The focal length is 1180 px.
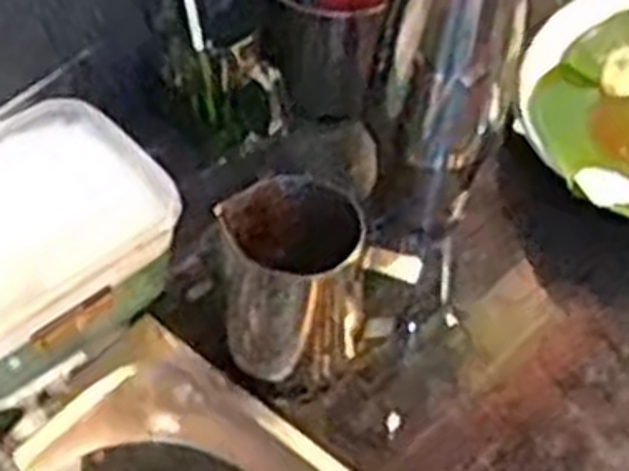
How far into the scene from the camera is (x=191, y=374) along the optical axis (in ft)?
2.422

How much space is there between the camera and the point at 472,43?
71.0 cm

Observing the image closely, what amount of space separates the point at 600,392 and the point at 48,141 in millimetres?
386

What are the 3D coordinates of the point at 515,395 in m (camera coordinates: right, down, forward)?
(0.125, 0.100, 0.737)

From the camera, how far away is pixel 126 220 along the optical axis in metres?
0.744

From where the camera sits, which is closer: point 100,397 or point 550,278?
point 100,397

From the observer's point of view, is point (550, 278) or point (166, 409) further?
point (550, 278)

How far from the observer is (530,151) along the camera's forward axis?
0.830 m

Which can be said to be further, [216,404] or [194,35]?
[194,35]

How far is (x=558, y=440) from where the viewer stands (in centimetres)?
72.3

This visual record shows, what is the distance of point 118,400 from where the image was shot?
0.716m

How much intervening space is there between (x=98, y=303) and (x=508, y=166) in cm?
31.0

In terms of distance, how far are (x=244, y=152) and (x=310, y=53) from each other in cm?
8.5

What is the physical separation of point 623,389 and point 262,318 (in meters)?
0.232

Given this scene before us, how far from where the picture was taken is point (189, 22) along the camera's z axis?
813 mm

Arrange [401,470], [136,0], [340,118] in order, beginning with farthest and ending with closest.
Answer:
[340,118] → [136,0] → [401,470]

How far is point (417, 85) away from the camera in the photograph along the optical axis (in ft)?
2.413

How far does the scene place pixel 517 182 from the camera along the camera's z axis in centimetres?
84.2

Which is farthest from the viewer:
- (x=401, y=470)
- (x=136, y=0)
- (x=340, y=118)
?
(x=340, y=118)

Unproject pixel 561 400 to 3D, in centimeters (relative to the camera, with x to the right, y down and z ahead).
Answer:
(15.4, 10.3, 74.0)

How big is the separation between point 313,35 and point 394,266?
23.2 cm

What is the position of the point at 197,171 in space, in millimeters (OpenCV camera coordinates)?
(-82, -45, 832)

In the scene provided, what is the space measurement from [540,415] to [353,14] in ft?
0.991
